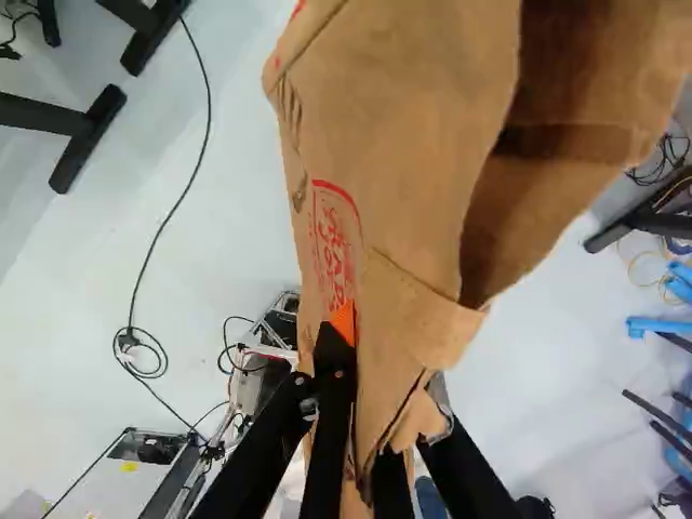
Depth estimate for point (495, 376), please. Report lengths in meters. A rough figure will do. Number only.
1.5
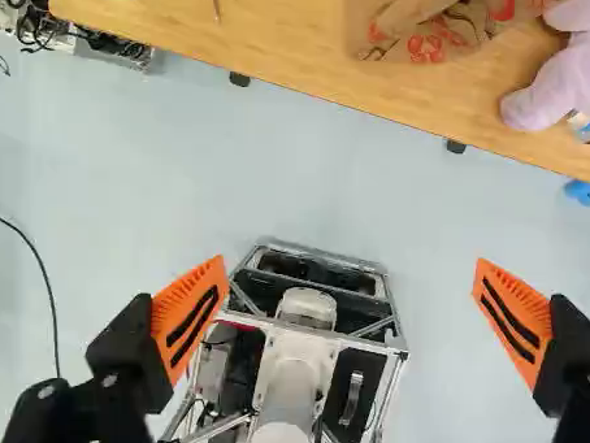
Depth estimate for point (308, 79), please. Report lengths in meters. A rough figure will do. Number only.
0.5
